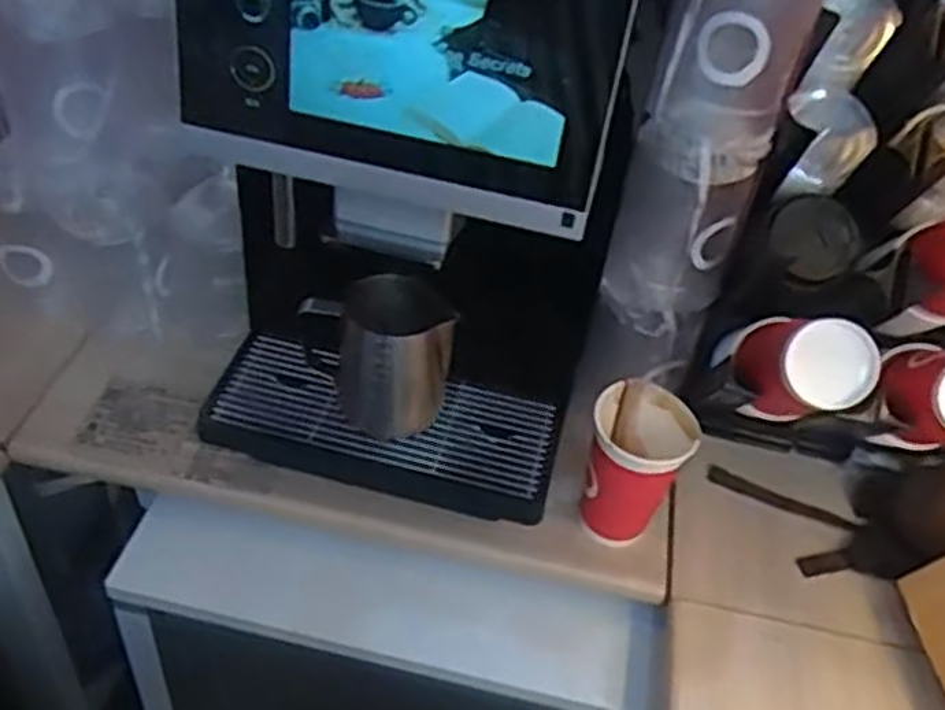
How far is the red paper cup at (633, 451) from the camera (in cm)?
78.0
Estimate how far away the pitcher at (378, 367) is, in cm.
76.1
